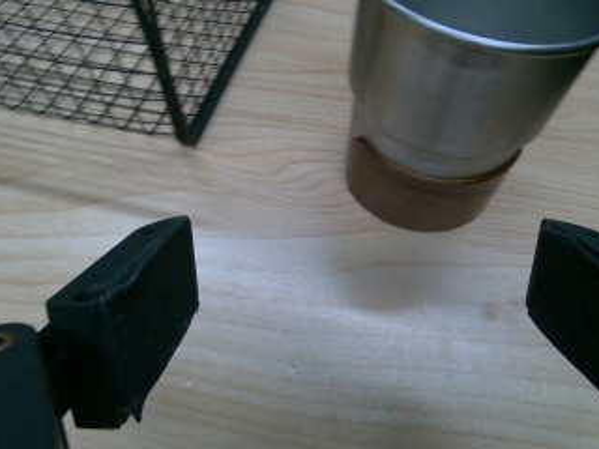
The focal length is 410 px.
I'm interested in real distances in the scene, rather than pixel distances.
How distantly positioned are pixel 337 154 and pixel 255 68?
0.07m

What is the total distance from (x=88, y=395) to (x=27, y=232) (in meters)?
0.12

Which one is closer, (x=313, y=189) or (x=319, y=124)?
(x=313, y=189)

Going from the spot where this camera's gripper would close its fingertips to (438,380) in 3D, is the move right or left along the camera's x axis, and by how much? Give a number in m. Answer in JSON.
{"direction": "right", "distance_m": 0.029}

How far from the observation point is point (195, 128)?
0.19 meters

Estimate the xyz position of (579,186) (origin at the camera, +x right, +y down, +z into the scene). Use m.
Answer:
(0.126, -0.017, 0.174)

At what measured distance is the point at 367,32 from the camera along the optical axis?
0.356ft

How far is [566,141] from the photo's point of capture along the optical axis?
0.621 feet

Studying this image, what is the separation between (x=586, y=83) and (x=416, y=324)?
181 mm

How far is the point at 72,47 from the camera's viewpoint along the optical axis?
0.720 ft

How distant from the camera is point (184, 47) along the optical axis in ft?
0.73

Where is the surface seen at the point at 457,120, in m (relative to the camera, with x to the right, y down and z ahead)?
(0.045, -0.029, 0.111)

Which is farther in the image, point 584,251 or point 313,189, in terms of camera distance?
point 313,189

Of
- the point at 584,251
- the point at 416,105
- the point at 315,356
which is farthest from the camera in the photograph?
the point at 315,356

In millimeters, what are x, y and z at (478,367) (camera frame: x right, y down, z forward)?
(60, 48, 132)

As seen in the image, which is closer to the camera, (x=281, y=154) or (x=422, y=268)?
(x=422, y=268)

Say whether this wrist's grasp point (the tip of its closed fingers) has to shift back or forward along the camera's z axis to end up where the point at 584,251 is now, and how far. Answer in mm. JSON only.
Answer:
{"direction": "back", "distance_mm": 40}

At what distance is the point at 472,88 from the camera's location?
0.10 m

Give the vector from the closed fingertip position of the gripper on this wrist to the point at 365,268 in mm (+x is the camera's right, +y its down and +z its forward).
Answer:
(8, 10, 40)

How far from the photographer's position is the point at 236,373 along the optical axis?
0.431 feet

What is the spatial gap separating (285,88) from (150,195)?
8.6cm

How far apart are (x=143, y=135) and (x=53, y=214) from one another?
0.05 m

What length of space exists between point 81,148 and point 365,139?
0.12 metres

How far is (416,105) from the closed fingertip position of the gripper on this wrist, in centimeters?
4.3

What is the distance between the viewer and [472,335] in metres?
0.14

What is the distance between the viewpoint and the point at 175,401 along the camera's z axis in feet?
0.42

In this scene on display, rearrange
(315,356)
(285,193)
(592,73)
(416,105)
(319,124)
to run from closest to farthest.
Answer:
(416,105), (315,356), (285,193), (319,124), (592,73)
